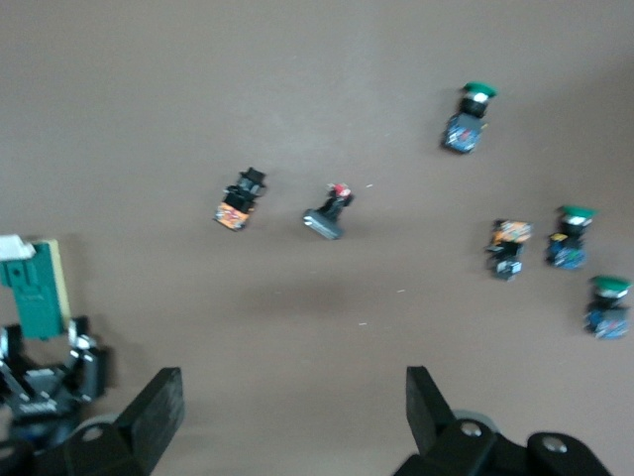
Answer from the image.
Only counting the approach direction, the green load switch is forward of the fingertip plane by 29 centimeters.
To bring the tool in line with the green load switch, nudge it left.
